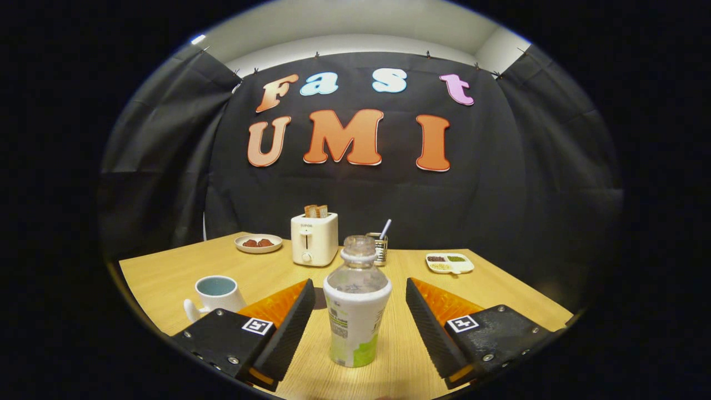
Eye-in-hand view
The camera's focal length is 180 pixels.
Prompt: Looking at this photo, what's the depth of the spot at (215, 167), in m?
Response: 0.894

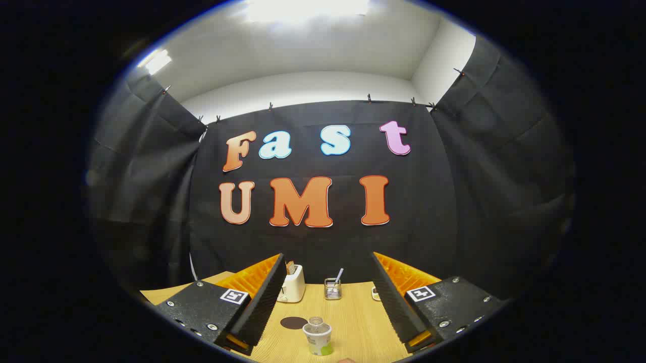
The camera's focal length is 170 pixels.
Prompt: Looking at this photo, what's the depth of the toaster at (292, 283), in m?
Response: 0.524

